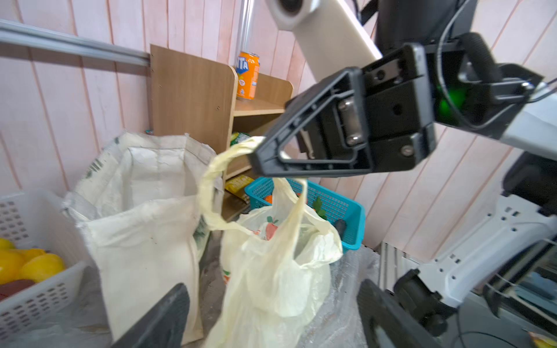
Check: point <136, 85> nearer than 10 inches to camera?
No.

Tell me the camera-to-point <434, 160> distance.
Roughly 22.9 inches from the viewpoint.

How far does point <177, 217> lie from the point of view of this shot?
Approximately 10.0 inches.

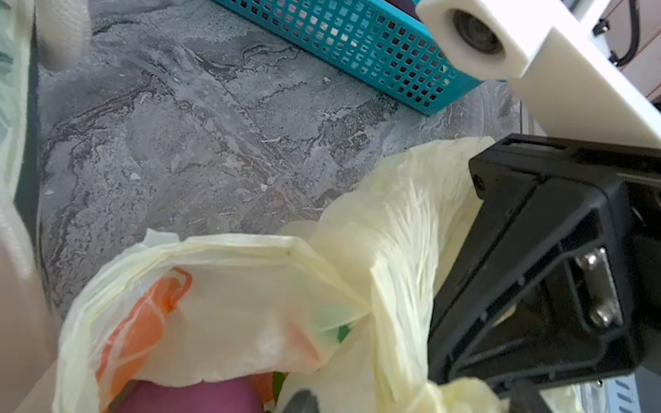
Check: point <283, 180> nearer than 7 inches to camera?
No.

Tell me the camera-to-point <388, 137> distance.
Roughly 17.4 inches from the viewpoint.

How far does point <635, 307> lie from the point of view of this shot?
Approximately 5.4 inches.

